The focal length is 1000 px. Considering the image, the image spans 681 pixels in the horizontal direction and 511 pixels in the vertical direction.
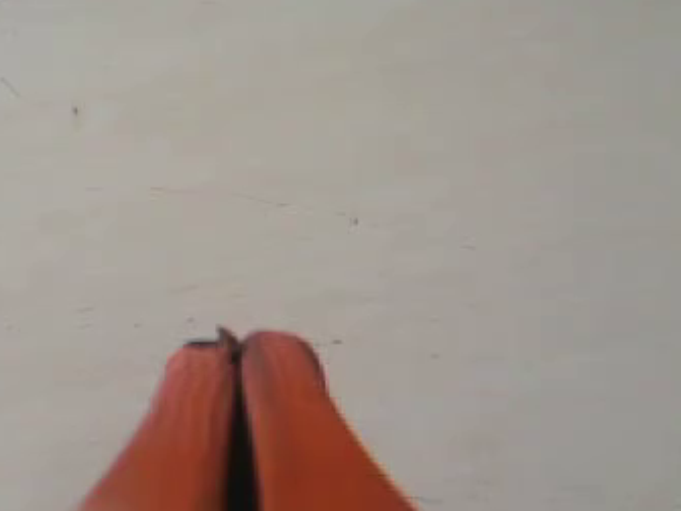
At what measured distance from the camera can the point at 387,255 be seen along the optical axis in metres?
0.398

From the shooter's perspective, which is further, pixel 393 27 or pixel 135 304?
pixel 393 27

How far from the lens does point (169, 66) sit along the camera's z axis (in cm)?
53.5

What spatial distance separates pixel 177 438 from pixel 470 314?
0.284 meters

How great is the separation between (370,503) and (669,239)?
0.325m

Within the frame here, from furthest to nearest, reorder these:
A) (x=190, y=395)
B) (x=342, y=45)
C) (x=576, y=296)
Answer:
(x=342, y=45)
(x=576, y=296)
(x=190, y=395)

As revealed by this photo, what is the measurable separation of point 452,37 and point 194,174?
0.157 metres

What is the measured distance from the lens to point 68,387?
1.204ft

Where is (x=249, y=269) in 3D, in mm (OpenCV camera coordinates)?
(-37, 6, 402)

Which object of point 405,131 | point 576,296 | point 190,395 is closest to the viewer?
point 190,395

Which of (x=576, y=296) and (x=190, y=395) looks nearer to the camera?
(x=190, y=395)

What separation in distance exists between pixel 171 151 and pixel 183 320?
116 millimetres

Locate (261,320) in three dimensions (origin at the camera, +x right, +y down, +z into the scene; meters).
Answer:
(-0.030, 0.024, 0.379)

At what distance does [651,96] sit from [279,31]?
20.1 centimetres

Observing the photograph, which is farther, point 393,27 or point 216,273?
point 393,27

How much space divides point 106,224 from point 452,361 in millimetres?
170

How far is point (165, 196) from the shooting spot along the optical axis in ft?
1.460

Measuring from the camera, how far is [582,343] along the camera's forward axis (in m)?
0.353

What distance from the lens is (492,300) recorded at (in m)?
0.374

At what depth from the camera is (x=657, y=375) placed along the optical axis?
1.115 ft

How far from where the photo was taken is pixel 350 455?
0.092m

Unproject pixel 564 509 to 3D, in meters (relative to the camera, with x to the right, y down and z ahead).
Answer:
(0.064, 0.072, 0.309)

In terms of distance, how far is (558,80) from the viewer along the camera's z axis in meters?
0.474
